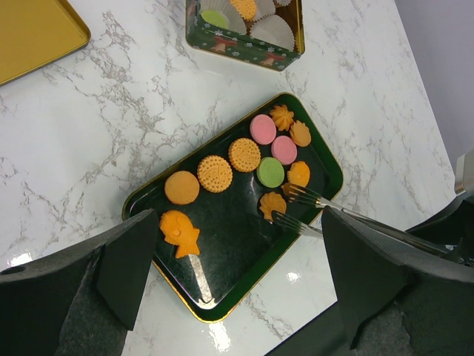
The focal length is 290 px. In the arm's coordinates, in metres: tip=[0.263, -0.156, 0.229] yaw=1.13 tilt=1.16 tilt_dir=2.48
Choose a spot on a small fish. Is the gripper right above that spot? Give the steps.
Small fish: pixel (176, 226)
Where the gripper would land: (154, 233)
Offset right in the picture ~ 0.020 m
Offset up in the picture ~ 0.007 m
Picture right, in the arm's axes = (cos(yaw), sin(yaw)) = (cos(1.13), sin(1.13)) = (0.427, 0.904)
Picture up, in the arm's axes = (-sin(yaw), cos(yaw)) = (-0.904, 0.427)
Move = offset right * picture right + offset up * picture up = 0.020 * (0.427, 0.904) + 0.007 * (-0.904, 0.427) = (0.002, 0.021) m
New position = tip + move = (0.263, -0.156) + (0.002, 0.021) = (0.265, -0.135) m
Length of the move = sqrt(0.002**2 + 0.021**2) = 0.021 m
Lined up (within 0.02 m)? 0.021 >= 0.02, so no
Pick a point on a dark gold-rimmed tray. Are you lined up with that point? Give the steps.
Dark gold-rimmed tray: pixel (241, 245)
Where the gripper would land: (154, 233)
Offset right in the picture ~ 0.112 m
Offset up in the picture ~ -0.013 m
Picture right, in the arm's axes = (cos(yaw), sin(yaw)) = (cos(1.13), sin(1.13)) = (0.427, 0.904)
Picture up, in the arm's axes = (-sin(yaw), cos(yaw)) = (-0.904, 0.427)
Move = offset right * picture right + offset up * picture up = 0.112 * (0.427, 0.904) + (-0.013) * (-0.904, 0.427) = (0.060, 0.096) m
New position = tip + move = (0.263, -0.156) + (0.060, 0.096) = (0.323, -0.060) m
Length of the move = sqrt(0.060**2 + 0.096**2) = 0.113 m
Lined up (within 0.02 m)? 0.113 >= 0.02, so no
